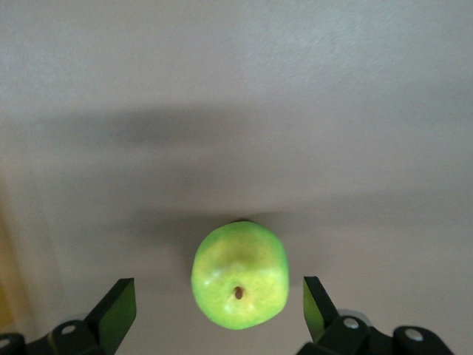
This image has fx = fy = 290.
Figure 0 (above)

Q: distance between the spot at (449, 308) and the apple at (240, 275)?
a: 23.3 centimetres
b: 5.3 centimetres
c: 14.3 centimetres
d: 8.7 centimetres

a

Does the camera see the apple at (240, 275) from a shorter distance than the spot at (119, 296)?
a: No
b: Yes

a

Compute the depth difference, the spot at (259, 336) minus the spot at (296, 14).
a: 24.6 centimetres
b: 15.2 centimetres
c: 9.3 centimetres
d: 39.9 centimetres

c

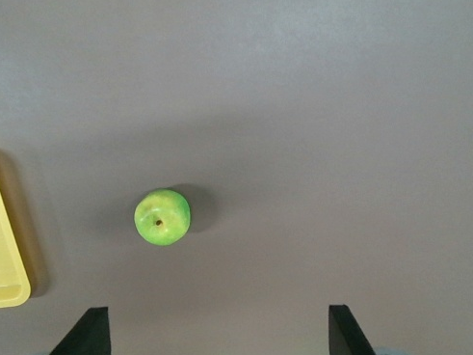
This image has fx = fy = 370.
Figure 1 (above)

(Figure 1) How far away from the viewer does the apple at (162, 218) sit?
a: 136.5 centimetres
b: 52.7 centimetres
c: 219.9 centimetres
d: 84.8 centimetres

b

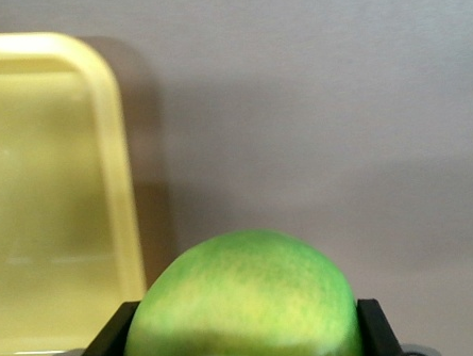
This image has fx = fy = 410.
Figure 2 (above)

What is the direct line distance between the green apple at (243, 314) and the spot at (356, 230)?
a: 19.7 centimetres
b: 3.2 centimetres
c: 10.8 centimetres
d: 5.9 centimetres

a

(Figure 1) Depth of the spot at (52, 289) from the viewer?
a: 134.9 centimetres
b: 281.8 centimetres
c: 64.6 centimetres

c

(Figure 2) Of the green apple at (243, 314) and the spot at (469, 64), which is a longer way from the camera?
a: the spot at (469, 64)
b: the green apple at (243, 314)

a

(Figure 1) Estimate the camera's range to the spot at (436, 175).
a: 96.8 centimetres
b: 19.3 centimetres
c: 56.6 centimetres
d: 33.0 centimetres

c

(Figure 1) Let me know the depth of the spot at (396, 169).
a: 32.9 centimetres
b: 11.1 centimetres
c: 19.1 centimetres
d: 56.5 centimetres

d

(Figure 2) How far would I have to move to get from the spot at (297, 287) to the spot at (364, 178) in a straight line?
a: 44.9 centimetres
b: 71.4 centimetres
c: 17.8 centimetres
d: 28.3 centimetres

c

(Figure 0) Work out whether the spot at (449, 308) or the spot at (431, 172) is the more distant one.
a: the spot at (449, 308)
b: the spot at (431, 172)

a

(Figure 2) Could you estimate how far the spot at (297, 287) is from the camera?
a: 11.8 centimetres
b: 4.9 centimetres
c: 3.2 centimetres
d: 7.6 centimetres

a

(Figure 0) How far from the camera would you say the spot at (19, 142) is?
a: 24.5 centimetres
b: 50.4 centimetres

a

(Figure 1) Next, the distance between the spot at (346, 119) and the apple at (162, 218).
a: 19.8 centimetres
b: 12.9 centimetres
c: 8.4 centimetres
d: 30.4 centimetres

d

